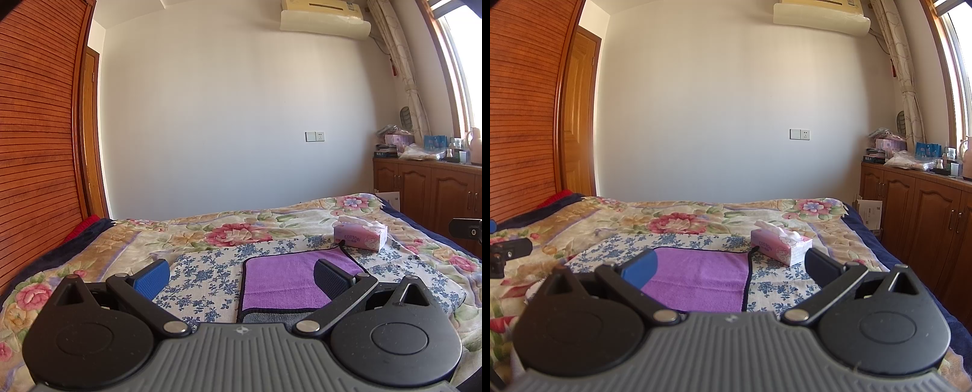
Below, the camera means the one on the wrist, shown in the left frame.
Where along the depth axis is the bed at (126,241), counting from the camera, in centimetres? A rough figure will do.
About 80 cm

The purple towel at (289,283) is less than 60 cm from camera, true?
Yes

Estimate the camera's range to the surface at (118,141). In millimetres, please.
About 1760 mm

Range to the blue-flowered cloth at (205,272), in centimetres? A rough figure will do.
About 57 cm

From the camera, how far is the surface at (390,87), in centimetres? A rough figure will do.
About 167 cm

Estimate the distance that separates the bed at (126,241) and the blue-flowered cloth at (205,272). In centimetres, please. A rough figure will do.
About 43 cm

